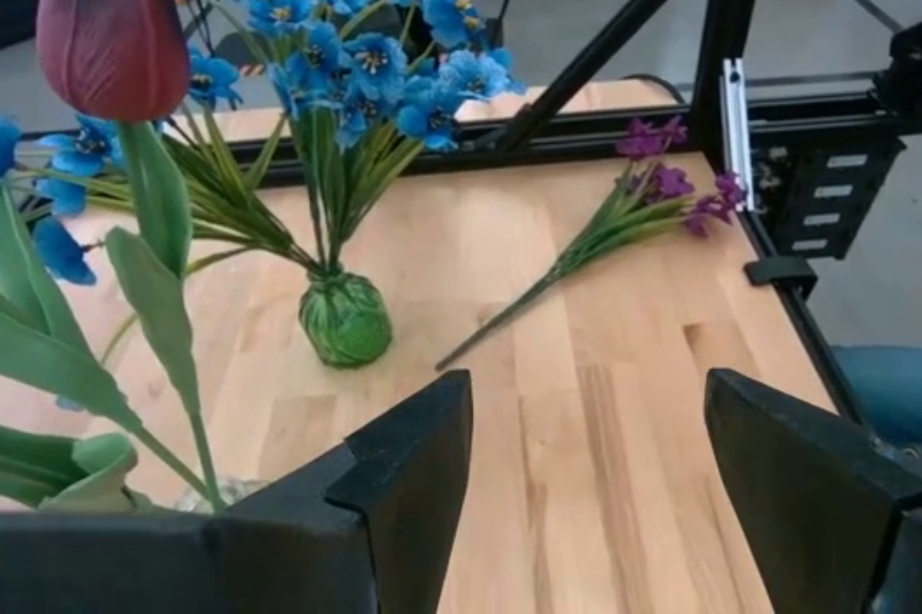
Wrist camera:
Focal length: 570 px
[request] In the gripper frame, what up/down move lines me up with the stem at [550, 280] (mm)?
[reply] Shift 95 millimetres down.
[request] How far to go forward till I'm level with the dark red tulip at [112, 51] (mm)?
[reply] Something like 59 millimetres.
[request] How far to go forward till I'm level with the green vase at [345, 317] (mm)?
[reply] Something like 299 millimetres.
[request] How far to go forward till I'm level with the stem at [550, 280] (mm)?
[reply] Something like 386 millimetres.
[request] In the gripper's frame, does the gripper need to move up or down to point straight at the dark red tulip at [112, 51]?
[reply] It's up in the gripper's frame.
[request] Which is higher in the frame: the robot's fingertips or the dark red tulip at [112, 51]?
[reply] In the frame, the dark red tulip at [112, 51] appears higher than the robot's fingertips.
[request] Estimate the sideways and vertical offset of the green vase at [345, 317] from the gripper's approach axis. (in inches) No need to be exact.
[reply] It's 6 inches left and 4 inches down.
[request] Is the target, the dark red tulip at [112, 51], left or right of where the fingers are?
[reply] Left, as far as I can tell.
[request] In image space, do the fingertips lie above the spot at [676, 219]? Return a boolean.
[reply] False.
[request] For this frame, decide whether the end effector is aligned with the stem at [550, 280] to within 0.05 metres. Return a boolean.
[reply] False
